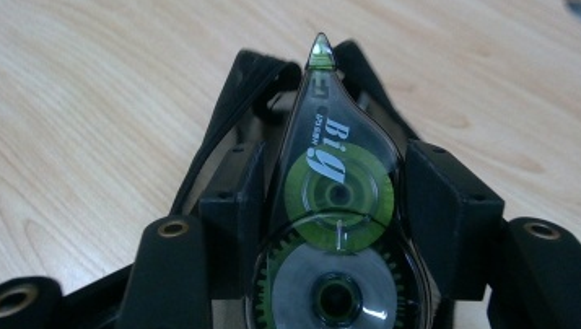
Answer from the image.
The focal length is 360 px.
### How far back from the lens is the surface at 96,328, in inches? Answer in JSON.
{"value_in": 2.4}

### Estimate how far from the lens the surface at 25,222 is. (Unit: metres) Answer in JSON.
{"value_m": 0.205}

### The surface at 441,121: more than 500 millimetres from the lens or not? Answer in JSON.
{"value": false}

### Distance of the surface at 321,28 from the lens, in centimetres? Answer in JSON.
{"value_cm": 26.4}

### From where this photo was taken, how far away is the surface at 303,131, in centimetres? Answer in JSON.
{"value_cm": 8.8}

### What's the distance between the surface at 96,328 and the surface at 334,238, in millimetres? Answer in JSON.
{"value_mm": 47}

